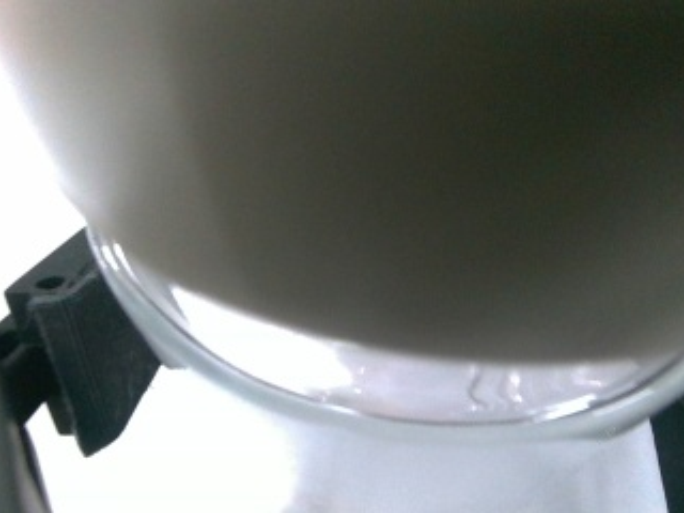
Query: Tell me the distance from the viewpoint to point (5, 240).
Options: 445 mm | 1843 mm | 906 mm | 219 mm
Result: 219 mm
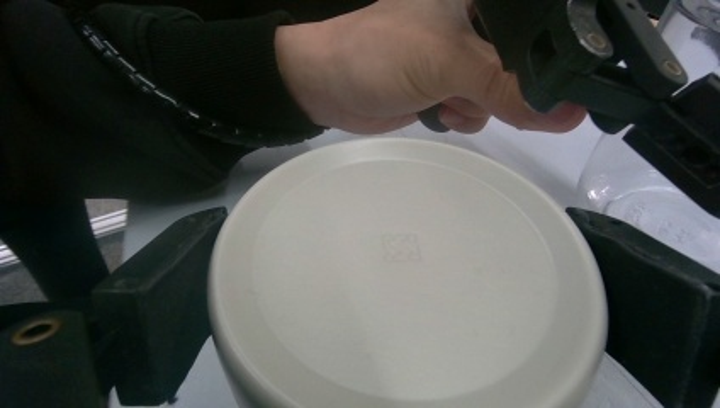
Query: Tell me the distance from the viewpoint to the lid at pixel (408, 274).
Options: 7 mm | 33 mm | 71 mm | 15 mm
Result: 71 mm
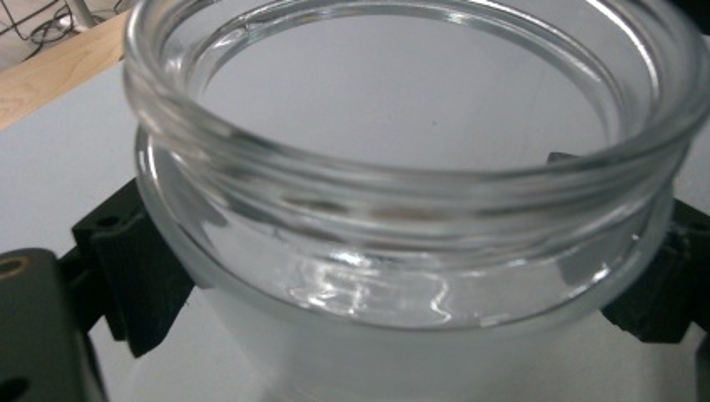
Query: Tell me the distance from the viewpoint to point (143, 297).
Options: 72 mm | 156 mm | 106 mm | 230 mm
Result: 72 mm
